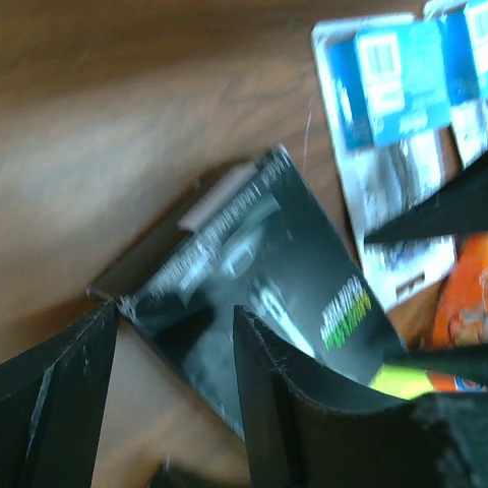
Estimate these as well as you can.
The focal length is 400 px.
How far left or right of the fingertips is the packet at pixel (370,58)?
11.5 cm right, approximately.
In gripper-forward terms, how far away is the packet at pixel (370,58) from the tips?
Something like 16.2 cm.
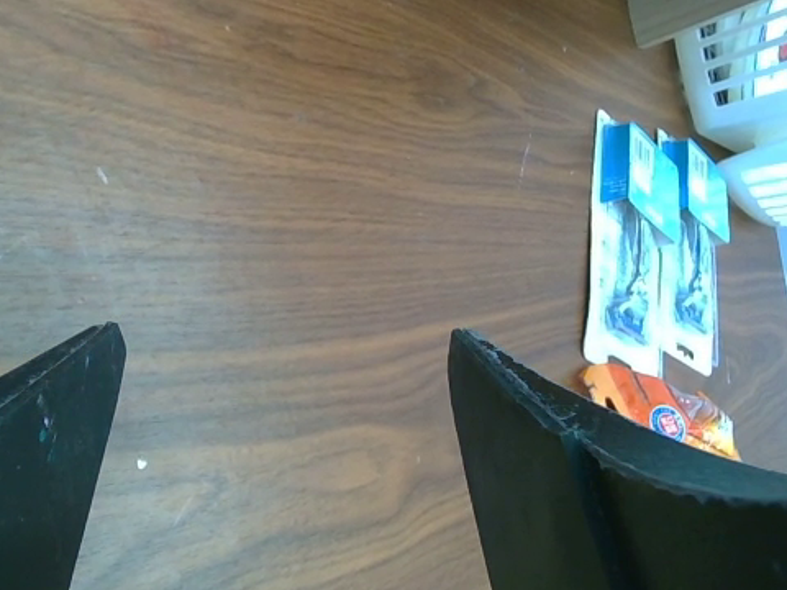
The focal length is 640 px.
How far left or right of the fingertips is the orange snack packet at pixel (681,417)?
24.1 cm right, approximately.
In gripper-forward terms, how far away is the orange snack packet at pixel (681,417) from the tips?
Something like 10.3 cm.
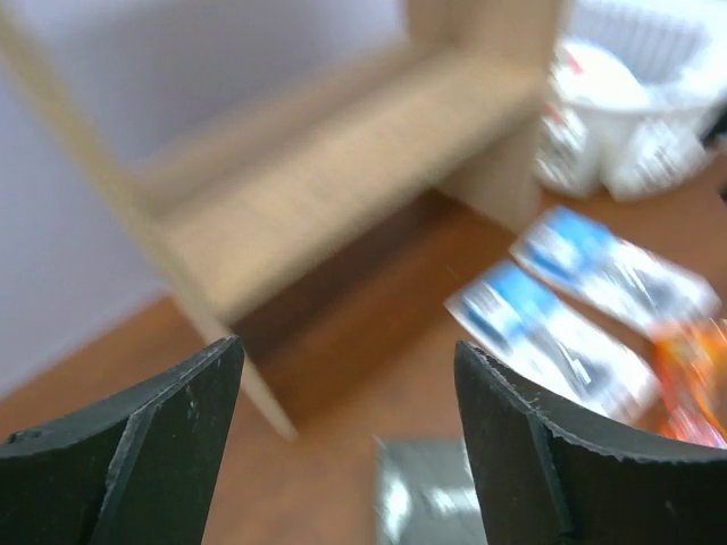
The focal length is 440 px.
How far left or right of the fingertips is the packet at pixel (511,312)?
16.4 cm right, approximately.
In gripper-forward terms, how far away is the packet at pixel (511,312) from the tips?
Something like 21.1 cm.
